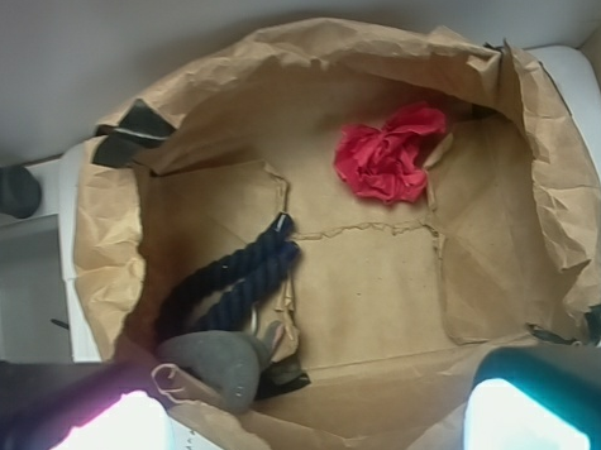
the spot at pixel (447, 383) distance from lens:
0.246 metres
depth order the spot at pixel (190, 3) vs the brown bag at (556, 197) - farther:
The spot at pixel (190, 3)
